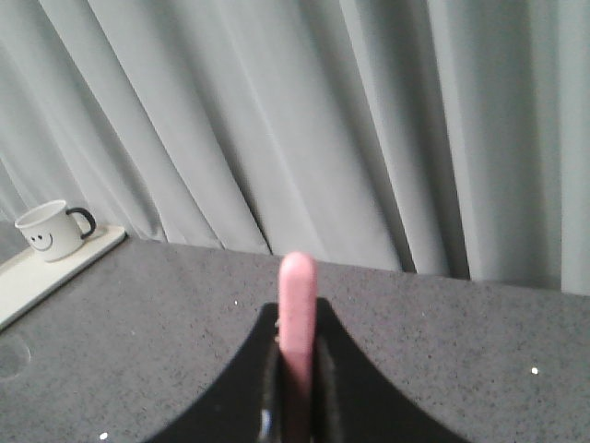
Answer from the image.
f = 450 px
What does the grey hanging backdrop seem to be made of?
Fabric

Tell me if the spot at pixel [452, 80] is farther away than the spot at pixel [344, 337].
yes

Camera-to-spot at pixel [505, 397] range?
363 millimeters

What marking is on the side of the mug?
It has a simple smiling face on it.

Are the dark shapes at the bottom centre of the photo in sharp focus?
No, they are blurry.

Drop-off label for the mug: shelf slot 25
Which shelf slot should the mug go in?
Slot 25

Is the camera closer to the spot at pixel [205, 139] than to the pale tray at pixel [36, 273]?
yes

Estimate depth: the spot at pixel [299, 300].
89 millimeters

